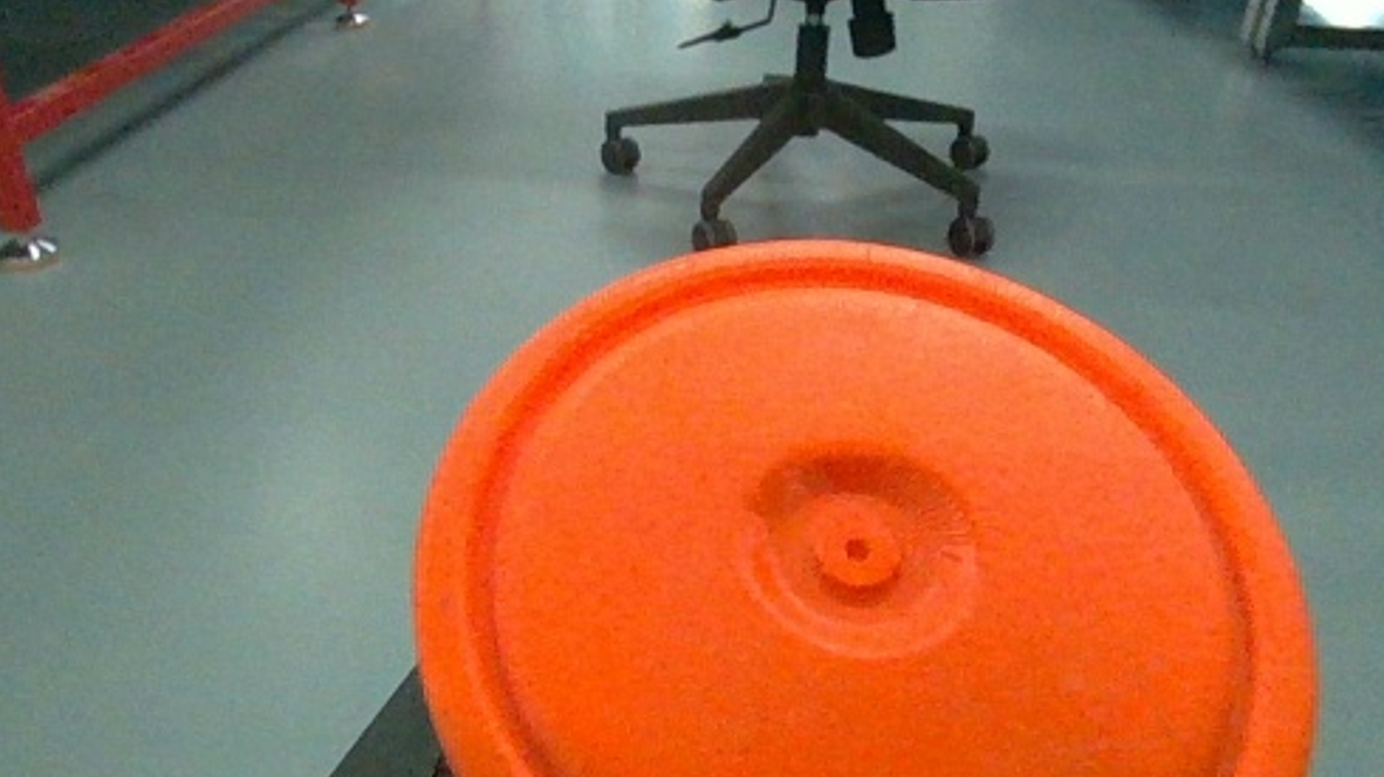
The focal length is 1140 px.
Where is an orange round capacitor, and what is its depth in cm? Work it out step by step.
Location: (874, 631)
Edge pixels: (416, 647), (1311, 647)
Size in pixels = 1311 - 416 = 895 px
Actual size ≈ 5.0 cm
Distance = focal length · actual size / size in pixels = 1140 · 5.0 / 895 = 6.4 cm
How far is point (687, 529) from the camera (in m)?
0.064
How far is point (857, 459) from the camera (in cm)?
6.4
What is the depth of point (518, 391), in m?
0.067
